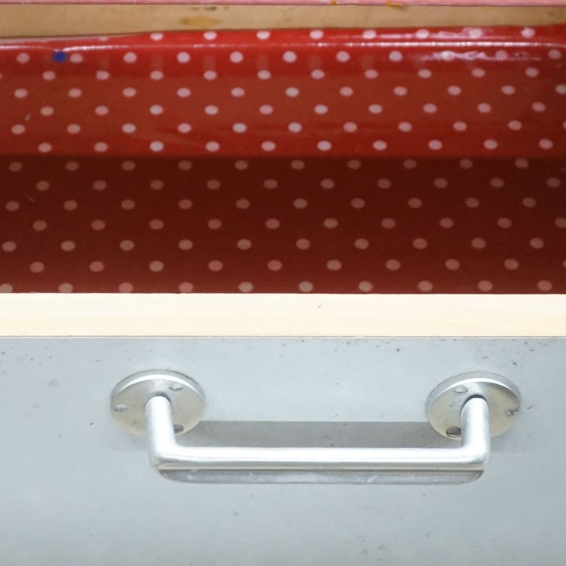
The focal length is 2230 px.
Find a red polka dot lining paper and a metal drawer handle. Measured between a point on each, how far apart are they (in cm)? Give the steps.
Red polka dot lining paper: at (278, 164), depth ~ 151.5 cm
Metal drawer handle: at (318, 464), depth ~ 112.8 cm
Difference across the image ~ 17.3 cm
Depth difference = 151.5 - 112.8 = 38.7 cm
Distance = sqrt(difference across the image**2 + depth difference**2) = sqrt(17.3**2 + 38.7**2) = 42.4 cm
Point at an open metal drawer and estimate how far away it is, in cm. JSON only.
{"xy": [504, 540], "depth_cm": 120.7}
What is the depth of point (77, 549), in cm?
121.7
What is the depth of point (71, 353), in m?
1.11
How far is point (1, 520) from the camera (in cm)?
119.9
